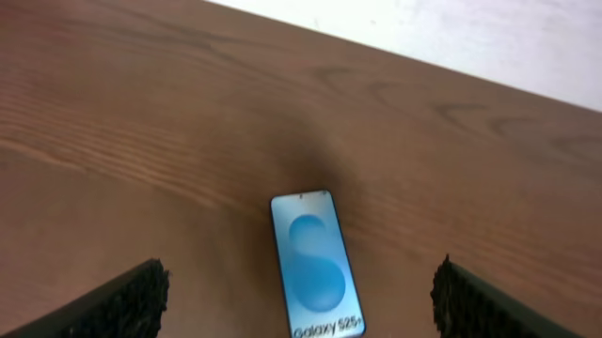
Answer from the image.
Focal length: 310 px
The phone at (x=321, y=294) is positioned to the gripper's right.
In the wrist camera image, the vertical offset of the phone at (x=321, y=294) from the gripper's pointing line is 18 centimetres down.
